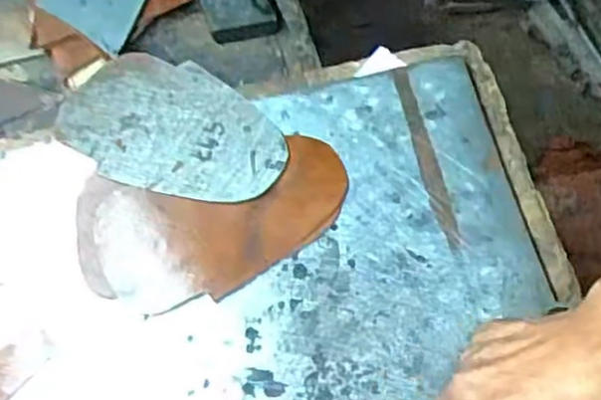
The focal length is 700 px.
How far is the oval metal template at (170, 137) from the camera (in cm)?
47.7
